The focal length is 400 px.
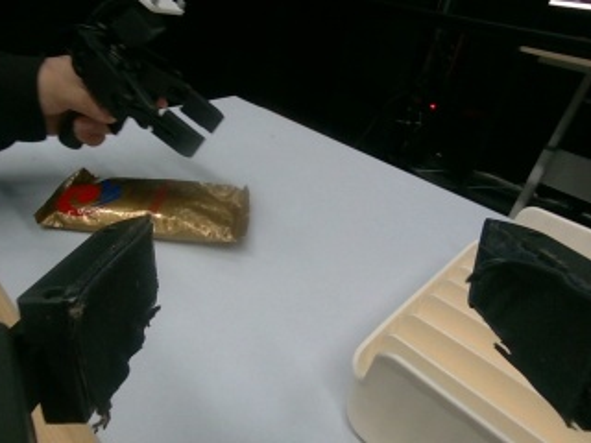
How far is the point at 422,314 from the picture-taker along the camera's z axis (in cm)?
28.2

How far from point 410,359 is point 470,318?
54 millimetres

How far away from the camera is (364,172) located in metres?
0.573

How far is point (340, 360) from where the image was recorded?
29.6 centimetres

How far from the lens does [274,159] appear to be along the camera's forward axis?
565 millimetres

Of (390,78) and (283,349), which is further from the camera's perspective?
(390,78)

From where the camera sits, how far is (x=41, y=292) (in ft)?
0.202

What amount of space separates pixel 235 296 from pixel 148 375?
3.77 inches

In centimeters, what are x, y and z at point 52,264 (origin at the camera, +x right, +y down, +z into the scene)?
(-20.7, 3.7, 32.9)

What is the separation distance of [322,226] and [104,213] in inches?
8.74

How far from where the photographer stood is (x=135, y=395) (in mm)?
247

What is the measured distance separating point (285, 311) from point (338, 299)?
50 millimetres

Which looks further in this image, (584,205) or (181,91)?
(584,205)

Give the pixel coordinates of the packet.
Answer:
[150,207]

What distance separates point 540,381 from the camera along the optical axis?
0.252 feet

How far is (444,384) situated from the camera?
8.80 inches

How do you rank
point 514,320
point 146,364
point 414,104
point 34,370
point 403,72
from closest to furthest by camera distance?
point 34,370 < point 514,320 < point 146,364 < point 403,72 < point 414,104

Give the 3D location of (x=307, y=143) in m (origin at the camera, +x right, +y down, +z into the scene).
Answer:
(0.018, -0.123, 0.633)
